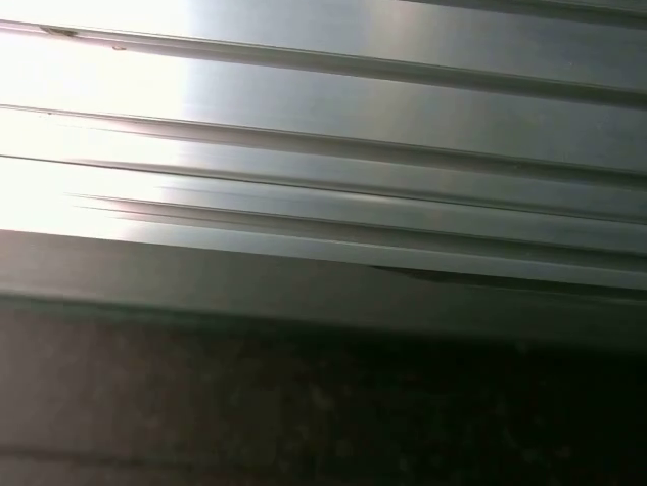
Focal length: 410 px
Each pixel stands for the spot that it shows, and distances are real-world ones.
As the crow flies, pixel (604, 73) to pixel (533, 20) is 44 mm.
The depth of pixel (334, 128) is 198 mm.
From the viewpoint of this photo, pixel (625, 45) is 198 mm away.
The range from the camera to pixel (573, 30) is 197 mm.
Measured from the camera, pixel (350, 91) is 197 mm away.
